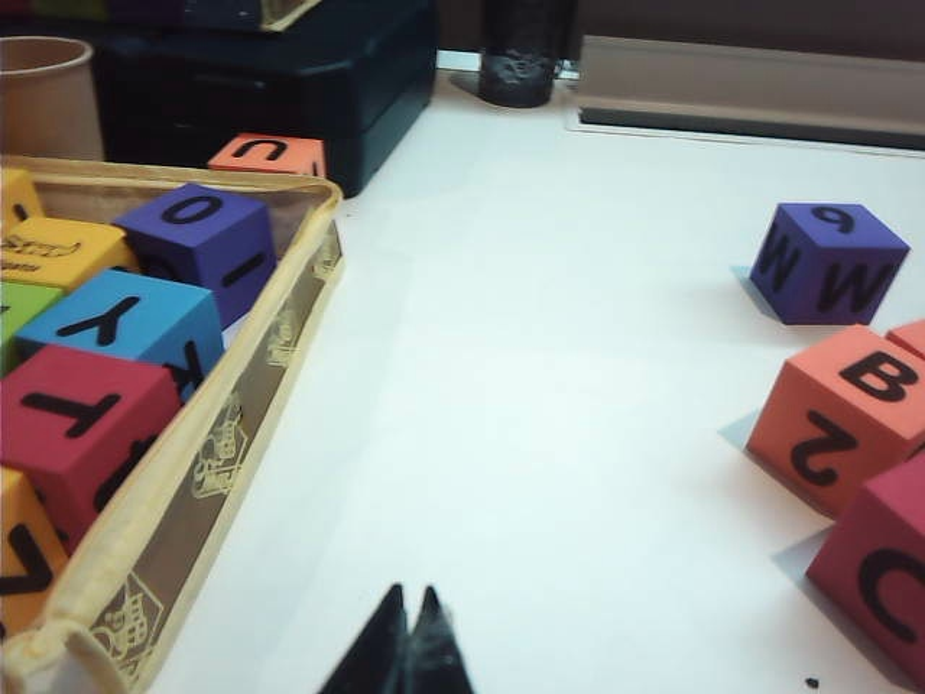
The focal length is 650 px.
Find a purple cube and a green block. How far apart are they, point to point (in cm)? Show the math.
Purple cube: at (827, 266), depth ≈ 34.2 cm
Green block: at (23, 302), depth ≈ 26.2 cm
Difference across the image ≈ 36.3 cm
Depth difference = 34.2 − 26.2 = 8.0 cm
Total distance = √(difference across the image² + depth difference²) = √(36.3² + 8.0²) = 37.2 cm
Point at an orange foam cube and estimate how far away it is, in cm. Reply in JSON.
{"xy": [898, 336], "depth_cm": 27.6}
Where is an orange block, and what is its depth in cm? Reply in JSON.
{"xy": [843, 415], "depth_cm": 24.3}
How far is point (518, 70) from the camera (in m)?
0.616
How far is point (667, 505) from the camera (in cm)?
26.2
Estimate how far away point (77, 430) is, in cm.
20.7
